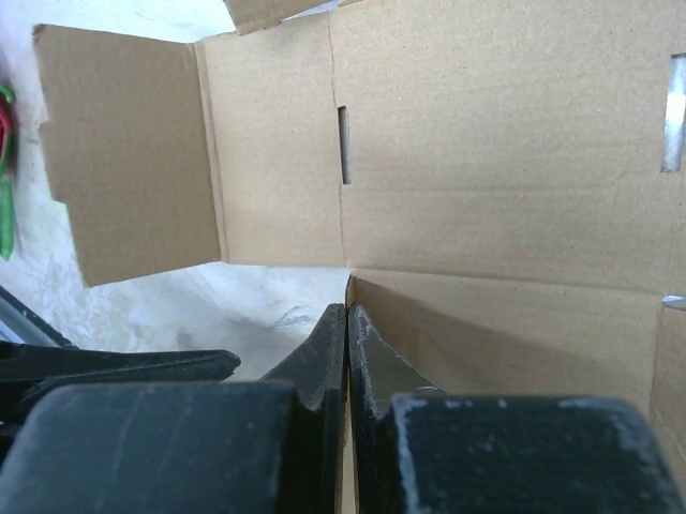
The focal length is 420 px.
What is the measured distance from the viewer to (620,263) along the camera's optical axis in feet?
0.402

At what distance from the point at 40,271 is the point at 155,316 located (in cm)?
17.4

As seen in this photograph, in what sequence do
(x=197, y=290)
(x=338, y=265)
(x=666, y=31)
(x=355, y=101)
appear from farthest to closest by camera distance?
(x=197, y=290)
(x=338, y=265)
(x=355, y=101)
(x=666, y=31)

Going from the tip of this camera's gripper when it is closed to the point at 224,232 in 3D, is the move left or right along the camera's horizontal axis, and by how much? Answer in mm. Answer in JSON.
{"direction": "left", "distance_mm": 58}

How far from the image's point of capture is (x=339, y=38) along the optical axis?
0.152 metres

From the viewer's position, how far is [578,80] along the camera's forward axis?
12.0cm

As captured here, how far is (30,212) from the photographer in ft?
1.153

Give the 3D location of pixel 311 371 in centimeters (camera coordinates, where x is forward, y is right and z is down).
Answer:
(8.7, -0.8, 2.2)

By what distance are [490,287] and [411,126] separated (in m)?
0.062

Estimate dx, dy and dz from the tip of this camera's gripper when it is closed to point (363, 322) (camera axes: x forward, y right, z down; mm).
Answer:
(-26, 5, -1)

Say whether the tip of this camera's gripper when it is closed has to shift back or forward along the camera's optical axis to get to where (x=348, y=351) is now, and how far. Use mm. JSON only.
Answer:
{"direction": "back", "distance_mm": 44}

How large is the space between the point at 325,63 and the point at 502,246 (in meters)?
0.093

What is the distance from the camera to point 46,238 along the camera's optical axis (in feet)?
1.125

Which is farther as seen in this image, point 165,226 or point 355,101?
point 165,226

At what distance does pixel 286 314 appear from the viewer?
206 mm

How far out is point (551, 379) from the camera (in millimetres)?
139

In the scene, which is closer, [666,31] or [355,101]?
[666,31]

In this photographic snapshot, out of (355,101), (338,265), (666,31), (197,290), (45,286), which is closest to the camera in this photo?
(666,31)

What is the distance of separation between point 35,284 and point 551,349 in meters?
0.422

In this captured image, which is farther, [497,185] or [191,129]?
[191,129]

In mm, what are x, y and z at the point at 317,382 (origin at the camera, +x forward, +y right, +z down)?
(81, -6, 23)

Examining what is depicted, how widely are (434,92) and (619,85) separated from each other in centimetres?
5.3

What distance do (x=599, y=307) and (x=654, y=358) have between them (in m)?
0.020

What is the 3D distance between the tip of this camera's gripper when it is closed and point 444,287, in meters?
0.037

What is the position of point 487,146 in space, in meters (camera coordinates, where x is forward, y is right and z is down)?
(0.136, 0.044, -0.038)

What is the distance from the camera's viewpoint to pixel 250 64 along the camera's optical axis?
0.557 ft

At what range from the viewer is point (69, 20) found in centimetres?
26.5
